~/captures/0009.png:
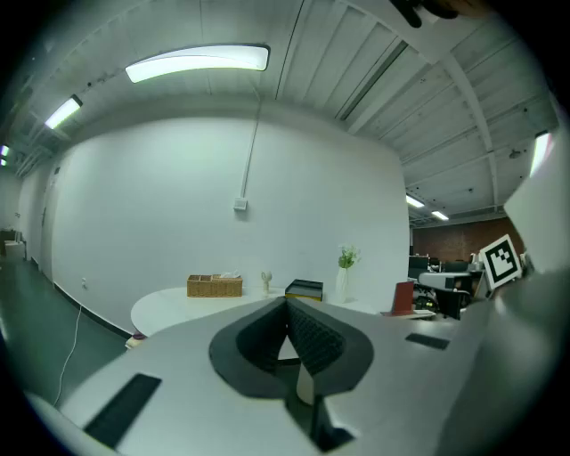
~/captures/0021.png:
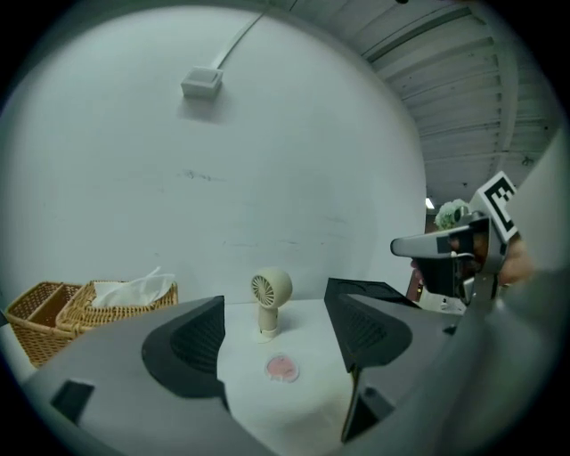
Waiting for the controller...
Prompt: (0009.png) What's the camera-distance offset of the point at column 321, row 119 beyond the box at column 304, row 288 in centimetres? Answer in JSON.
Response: {"result_cm": 46.3}

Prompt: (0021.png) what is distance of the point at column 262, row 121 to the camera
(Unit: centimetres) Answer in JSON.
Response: {"result_cm": 32.0}

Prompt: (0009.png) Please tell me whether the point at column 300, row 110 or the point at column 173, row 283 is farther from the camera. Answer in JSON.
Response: {"result": "point at column 300, row 110"}

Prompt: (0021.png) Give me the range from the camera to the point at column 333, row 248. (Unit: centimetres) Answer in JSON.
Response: {"result_cm": 45.8}

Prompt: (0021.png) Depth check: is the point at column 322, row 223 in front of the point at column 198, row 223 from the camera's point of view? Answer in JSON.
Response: {"result": false}

